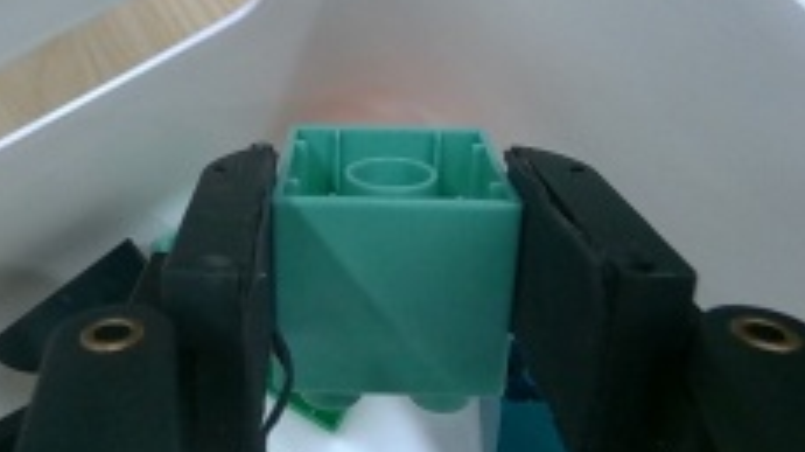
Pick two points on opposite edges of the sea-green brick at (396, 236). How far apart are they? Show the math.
Real size ≈ 3.3 cm
Edge pixels: (388, 391), (403, 129)
Size in pixels = √((403 - 388)² + (391 - 129)²) = 262 px
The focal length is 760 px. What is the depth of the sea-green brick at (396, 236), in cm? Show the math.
Distance = focal length · real size / size in pixels = 760 · 3.3 / 262 = 9.6 cm
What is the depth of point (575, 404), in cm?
7.4
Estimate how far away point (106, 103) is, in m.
0.180
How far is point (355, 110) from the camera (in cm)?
24.2
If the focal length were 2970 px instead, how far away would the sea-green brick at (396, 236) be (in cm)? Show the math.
Distance = focal length · real size / size in pixels = 2970 · 3.3 / 262 = 37.4 cm
